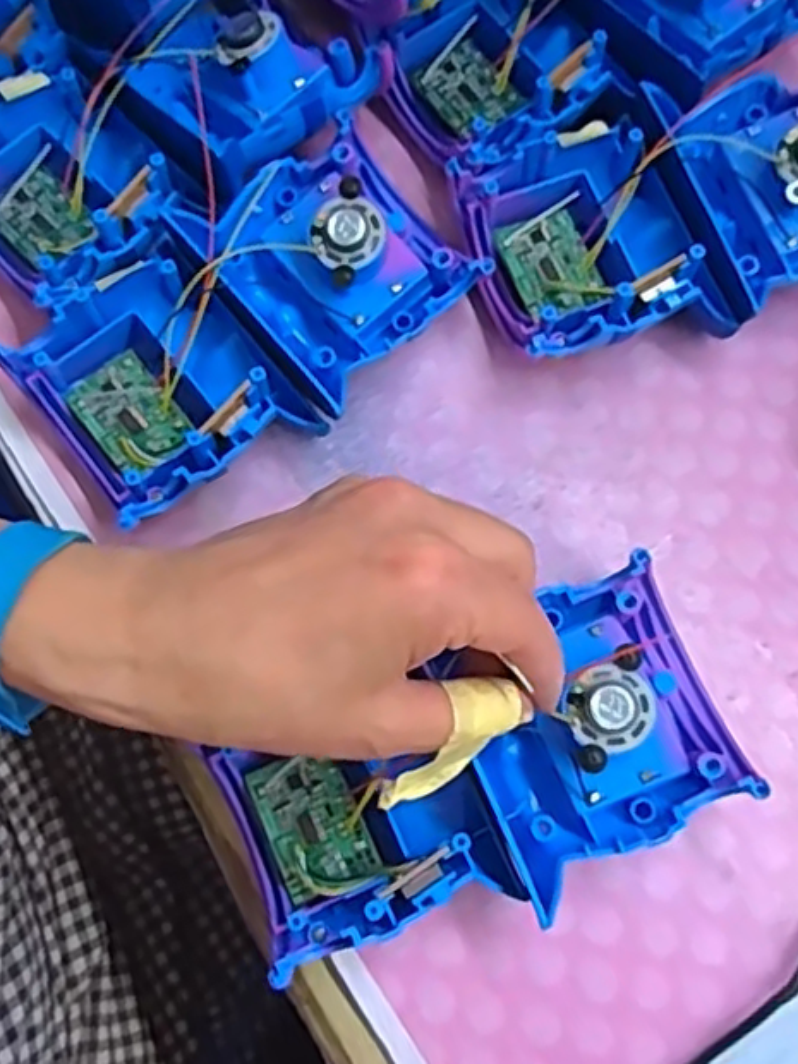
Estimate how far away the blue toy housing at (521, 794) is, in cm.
30.6
